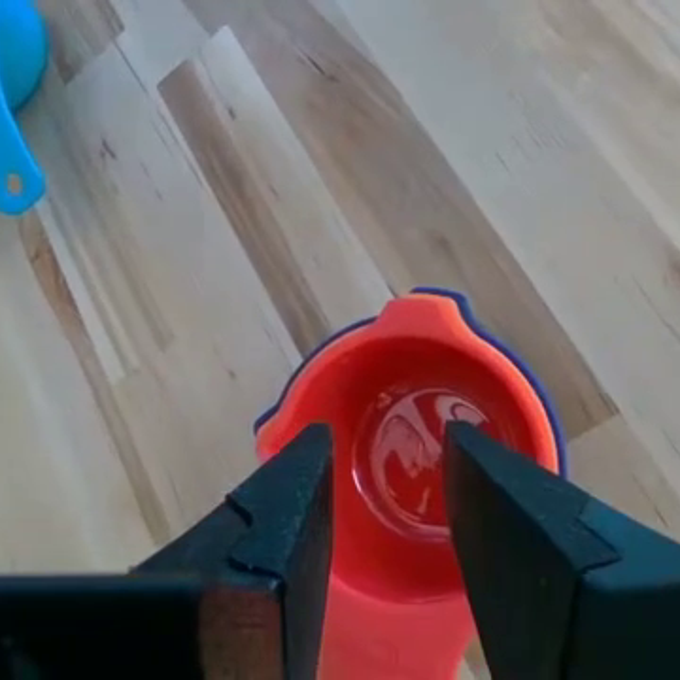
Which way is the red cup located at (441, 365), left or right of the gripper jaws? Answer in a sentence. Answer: From the hand's current position, the red cup located at (441, 365) is to the right.
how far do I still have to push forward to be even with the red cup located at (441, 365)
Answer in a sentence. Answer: Looking down the gripper's axis, the fingertips are behind the red cup located at (441, 365) by 6.3 cm.
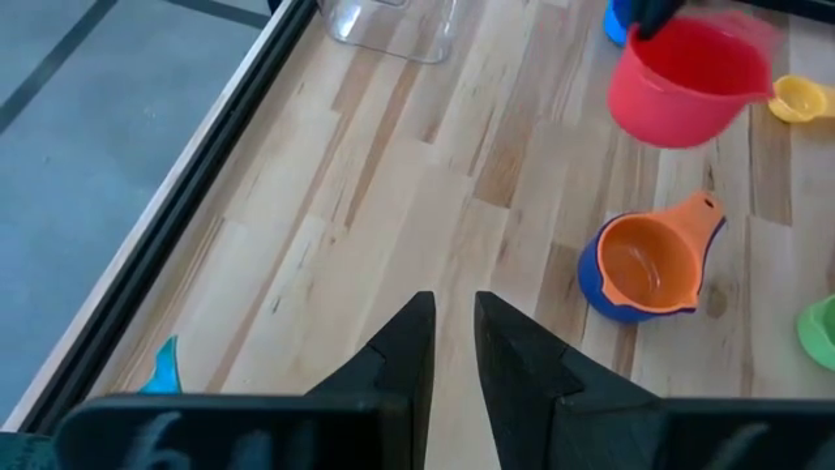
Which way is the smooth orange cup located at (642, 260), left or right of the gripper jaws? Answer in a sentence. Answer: From the hand's current position, the smooth orange cup located at (642, 260) is to the right.
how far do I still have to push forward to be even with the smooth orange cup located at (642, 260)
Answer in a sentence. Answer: Looking down the gripper's axis, the fingertips are behind the smooth orange cup located at (642, 260) by 25.2 cm.
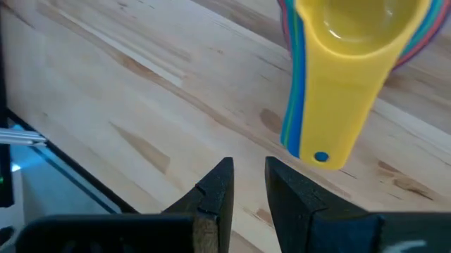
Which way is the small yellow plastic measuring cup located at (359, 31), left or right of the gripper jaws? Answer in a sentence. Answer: From the hand's current position, the small yellow plastic measuring cup located at (359, 31) is to the right.
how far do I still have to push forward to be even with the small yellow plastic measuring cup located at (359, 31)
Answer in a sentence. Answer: Looking down the gripper's axis, the fingertips are behind the small yellow plastic measuring cup located at (359, 31) by 4.2 cm.
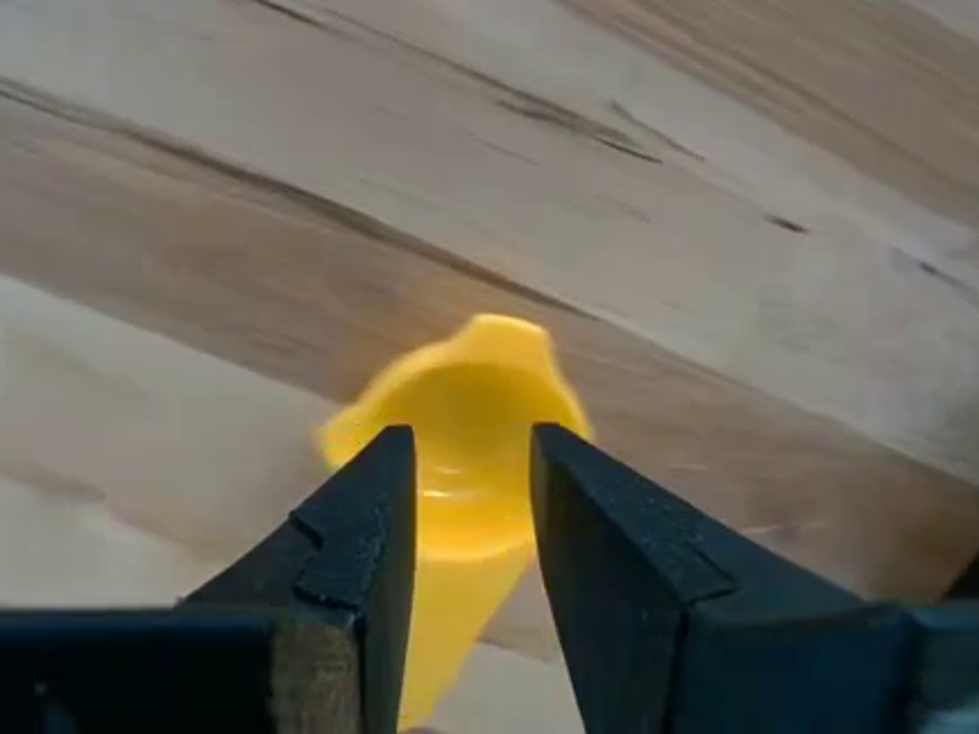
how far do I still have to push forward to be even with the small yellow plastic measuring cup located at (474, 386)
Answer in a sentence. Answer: Looking down the gripper's axis, the fingertips are behind the small yellow plastic measuring cup located at (474, 386) by 5.1 cm.
